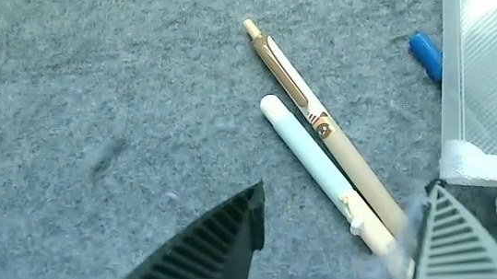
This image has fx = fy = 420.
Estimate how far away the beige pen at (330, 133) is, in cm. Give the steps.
Real size ≈ 13.2 cm
Edge pixels: (246, 20), (401, 228)
Size in pixels = √((401 − 246)² + (228 − 20)²) = 259 px
Distance from the camera = focal length × real size ÷ size in pixels = 420 × 13.2 ÷ 259 = 21.4 cm
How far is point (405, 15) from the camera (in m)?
0.216
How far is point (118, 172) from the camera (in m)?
0.230
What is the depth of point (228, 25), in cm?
23.3
